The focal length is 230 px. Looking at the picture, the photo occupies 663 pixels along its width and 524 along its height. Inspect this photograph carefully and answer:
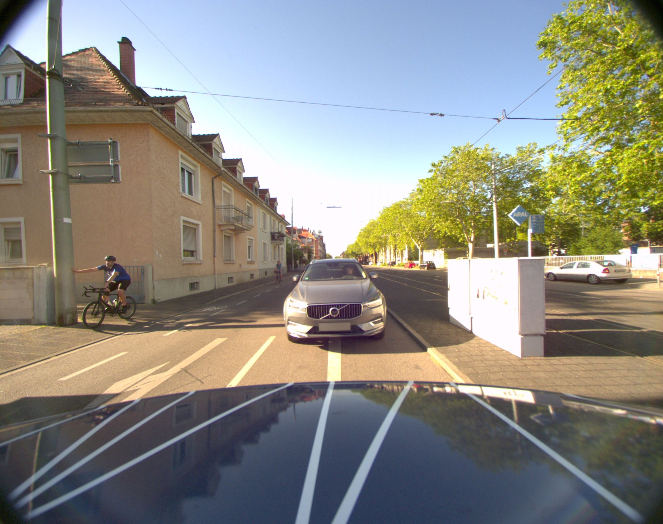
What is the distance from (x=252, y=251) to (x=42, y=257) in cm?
1246

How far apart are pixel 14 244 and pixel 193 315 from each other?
8.86 metres

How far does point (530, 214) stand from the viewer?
25.1m

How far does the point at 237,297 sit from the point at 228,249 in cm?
543

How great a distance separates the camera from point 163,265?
9.91 m

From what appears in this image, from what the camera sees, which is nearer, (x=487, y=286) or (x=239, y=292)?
(x=487, y=286)

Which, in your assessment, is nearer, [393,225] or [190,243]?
[190,243]

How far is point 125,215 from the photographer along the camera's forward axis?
9.21 m

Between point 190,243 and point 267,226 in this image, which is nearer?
point 190,243

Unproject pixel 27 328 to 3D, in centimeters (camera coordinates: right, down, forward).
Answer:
(-756, 158, 577)

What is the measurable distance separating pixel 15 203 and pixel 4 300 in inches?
253

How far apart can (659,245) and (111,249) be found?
75.7m

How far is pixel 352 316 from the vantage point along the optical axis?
3822 mm

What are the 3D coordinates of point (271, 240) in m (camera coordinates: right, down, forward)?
(-7.02, -2.79, 26.66)

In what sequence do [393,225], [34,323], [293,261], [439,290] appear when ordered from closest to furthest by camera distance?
[34,323] → [439,290] → [293,261] → [393,225]

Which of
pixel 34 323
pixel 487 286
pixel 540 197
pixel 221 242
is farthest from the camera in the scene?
pixel 540 197

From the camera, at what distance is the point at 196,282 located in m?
12.2

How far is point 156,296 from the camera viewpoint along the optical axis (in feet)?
30.9

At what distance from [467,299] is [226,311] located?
7717 millimetres

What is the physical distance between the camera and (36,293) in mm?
5767

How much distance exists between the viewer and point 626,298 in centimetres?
862

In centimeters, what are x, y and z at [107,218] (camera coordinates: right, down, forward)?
(-889, -180, 919)

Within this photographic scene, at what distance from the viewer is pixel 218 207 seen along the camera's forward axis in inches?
572
